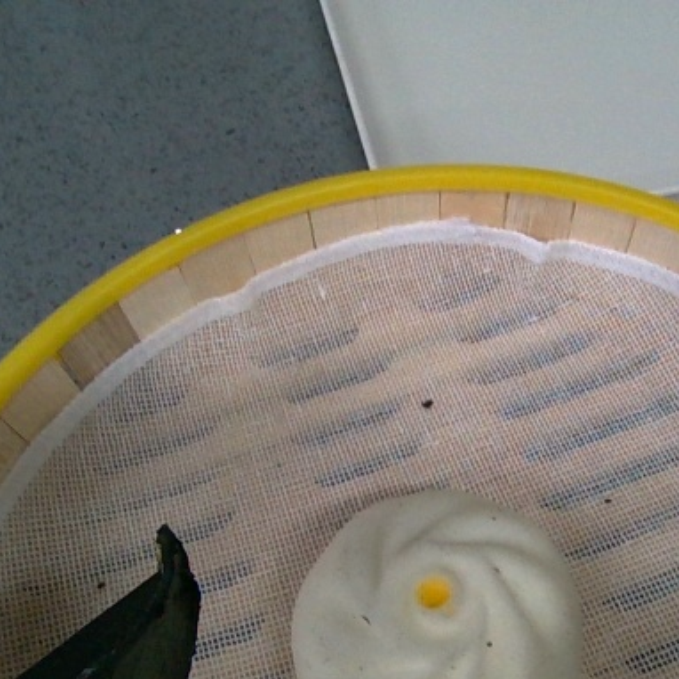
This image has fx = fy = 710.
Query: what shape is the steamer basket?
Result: it's round, with a curved rim.
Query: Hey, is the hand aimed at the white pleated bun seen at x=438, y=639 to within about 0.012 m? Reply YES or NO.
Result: NO
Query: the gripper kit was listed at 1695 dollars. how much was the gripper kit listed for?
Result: it was listed at 1695 dollars.
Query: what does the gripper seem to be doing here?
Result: it looks like it's picking up or placing a bun in a steamer basket.
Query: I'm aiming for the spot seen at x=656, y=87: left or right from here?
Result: right
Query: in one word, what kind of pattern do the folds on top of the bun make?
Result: swirl
